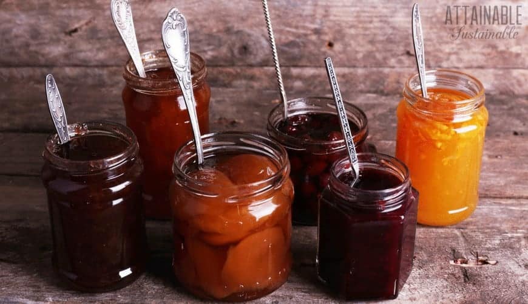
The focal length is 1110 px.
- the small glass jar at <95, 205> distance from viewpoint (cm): 81.7
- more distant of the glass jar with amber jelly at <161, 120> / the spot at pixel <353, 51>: spot at pixel <353, 51>
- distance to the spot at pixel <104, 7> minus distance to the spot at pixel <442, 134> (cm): 26.0
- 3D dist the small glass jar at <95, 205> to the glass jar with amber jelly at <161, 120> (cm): 11.1
